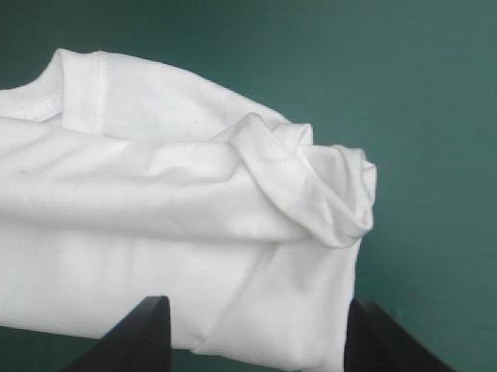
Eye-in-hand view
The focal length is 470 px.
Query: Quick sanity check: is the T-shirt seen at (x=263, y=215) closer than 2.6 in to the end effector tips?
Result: No.
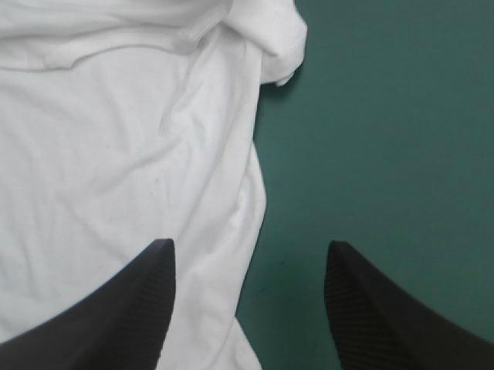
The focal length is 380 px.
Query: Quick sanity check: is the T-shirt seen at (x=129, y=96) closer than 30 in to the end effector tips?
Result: Yes.
